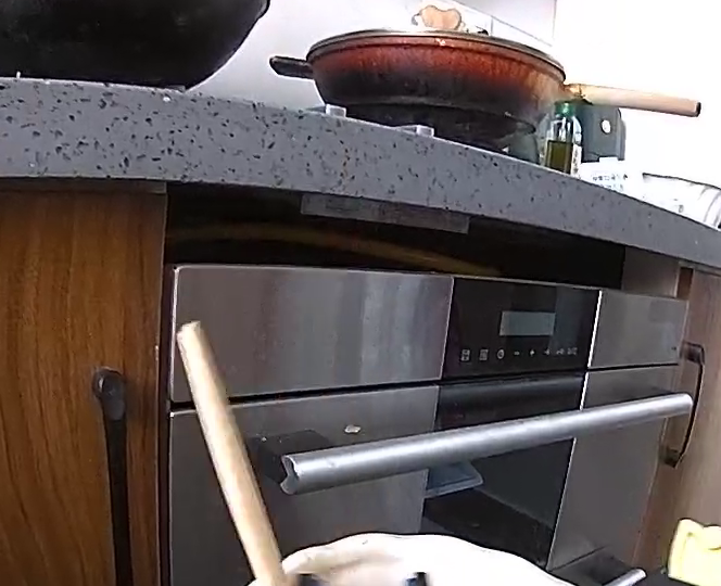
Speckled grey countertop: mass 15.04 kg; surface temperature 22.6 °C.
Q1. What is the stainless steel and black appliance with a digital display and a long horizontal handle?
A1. A built-in oven

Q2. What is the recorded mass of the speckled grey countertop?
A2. The recorded mass of the countertop is 15.04 kg.

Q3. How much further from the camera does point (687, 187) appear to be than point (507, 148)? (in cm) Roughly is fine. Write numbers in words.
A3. Thirteen centimetres

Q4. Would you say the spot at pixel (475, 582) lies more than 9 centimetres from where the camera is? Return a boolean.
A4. True

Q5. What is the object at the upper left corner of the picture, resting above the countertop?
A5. It is the rounded underside of a large black piece of cookware.

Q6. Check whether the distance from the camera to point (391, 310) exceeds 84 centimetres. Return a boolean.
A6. False

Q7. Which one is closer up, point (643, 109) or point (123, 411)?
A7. Point (123, 411)

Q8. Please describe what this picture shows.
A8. The picture shows a kitchen with wooden cabinets, a built-in appliance below a speckled grey countertop, and cookware on top.

